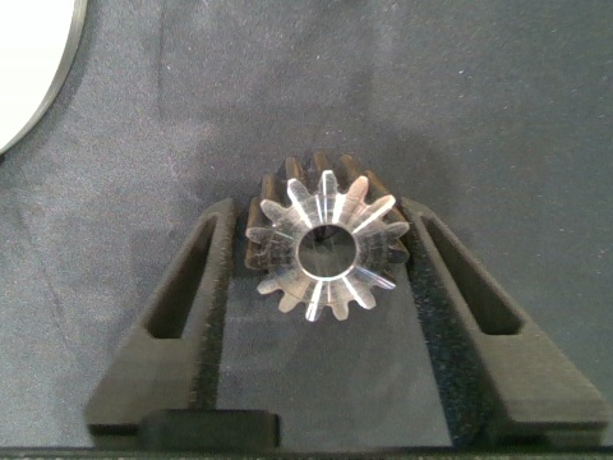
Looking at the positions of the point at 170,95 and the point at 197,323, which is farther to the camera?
the point at 170,95

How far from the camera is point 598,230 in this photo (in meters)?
0.136

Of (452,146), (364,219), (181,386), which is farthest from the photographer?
(452,146)

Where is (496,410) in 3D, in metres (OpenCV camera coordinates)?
(0.030, 0.029, 0.067)

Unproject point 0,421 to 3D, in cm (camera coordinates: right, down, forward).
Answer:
(-11.8, 7.4, 15.0)

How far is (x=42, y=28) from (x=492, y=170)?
0.418ft

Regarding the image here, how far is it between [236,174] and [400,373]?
3.65 inches

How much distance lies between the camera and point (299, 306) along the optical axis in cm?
13.9

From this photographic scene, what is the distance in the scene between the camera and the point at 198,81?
0.110 meters

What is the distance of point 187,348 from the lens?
0.073 metres

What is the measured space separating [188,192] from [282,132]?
0.033 metres

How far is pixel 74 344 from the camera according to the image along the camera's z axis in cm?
14.0

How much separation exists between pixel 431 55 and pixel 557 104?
0.039 metres

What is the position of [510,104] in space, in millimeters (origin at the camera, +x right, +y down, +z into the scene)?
(56, -35, 119)

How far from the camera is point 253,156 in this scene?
119mm

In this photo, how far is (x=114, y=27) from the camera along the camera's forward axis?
104mm

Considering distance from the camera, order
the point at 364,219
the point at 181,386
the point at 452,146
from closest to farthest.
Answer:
the point at 181,386 < the point at 364,219 < the point at 452,146

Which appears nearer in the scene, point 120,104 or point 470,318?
point 470,318

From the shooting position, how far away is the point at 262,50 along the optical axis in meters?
0.109

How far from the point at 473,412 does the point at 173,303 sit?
61 millimetres

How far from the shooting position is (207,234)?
10.5 centimetres

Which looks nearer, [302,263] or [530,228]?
[302,263]
